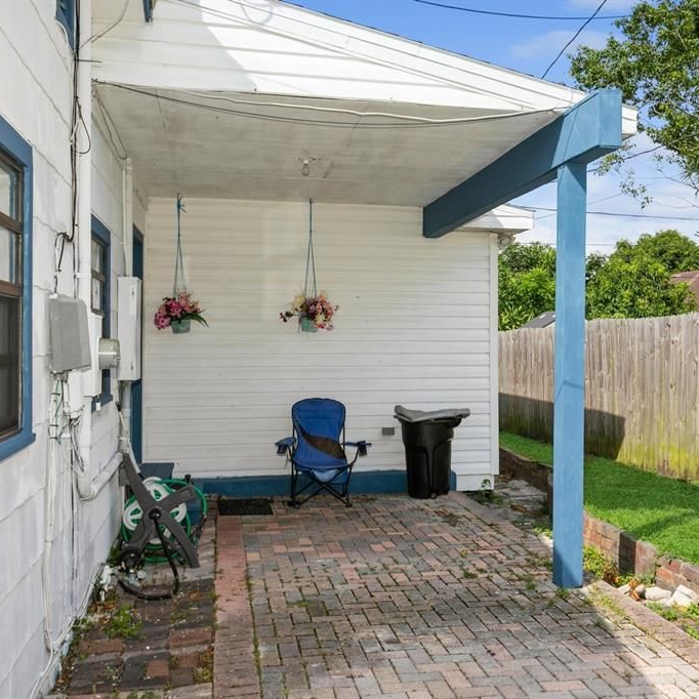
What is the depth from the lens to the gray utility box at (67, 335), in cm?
375.8
